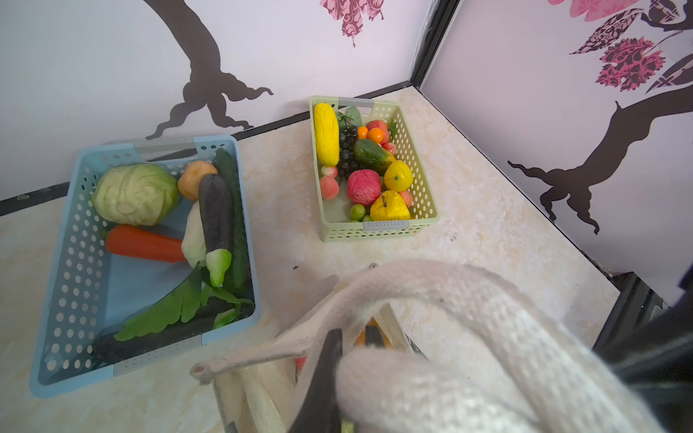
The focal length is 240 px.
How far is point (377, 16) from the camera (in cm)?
57.7
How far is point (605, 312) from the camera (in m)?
0.493
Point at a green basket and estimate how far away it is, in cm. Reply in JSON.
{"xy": [338, 229], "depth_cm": 37.3}
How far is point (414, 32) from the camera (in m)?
0.682
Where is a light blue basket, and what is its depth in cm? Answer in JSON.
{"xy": [102, 287], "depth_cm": 33.0}
